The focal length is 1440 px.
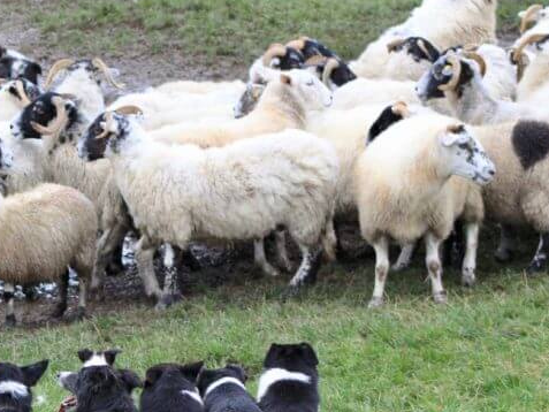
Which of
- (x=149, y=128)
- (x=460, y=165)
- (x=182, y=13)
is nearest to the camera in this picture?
(x=460, y=165)

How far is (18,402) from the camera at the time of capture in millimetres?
6670

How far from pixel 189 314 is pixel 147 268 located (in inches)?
35.1

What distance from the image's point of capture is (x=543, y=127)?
34.7 ft

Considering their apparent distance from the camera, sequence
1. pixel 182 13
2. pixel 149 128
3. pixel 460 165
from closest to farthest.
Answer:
pixel 460 165, pixel 149 128, pixel 182 13

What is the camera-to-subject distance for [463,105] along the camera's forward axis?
11.7 metres

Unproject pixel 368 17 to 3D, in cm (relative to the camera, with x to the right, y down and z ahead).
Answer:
(111, -222, 1715)

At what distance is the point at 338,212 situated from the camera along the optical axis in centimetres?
1129

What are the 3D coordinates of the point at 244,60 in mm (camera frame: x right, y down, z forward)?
(-330, -1608, 15942)

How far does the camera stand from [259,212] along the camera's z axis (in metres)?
10.6

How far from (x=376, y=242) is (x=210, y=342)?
1963mm

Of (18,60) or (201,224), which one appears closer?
(201,224)

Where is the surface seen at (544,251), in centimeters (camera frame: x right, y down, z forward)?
(196, 33, 1069)

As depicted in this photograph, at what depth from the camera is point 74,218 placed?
10.6 metres

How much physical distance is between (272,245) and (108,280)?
1.39 metres

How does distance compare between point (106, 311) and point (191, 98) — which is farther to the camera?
point (191, 98)

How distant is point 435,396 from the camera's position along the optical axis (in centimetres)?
787

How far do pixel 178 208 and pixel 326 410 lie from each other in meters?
3.29

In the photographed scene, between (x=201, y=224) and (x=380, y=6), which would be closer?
(x=201, y=224)

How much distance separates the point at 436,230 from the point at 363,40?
6433 mm

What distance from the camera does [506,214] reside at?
10668mm

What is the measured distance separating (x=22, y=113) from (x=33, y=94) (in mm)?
983

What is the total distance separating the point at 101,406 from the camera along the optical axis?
665cm
